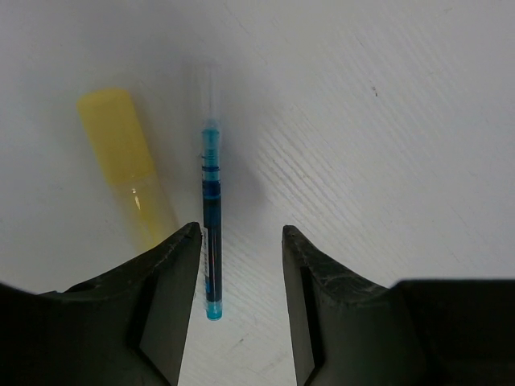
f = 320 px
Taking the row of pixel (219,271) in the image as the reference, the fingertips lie above it.
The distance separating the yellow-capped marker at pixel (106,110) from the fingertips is 0.083 metres.
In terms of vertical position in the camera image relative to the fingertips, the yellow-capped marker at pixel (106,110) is further up.
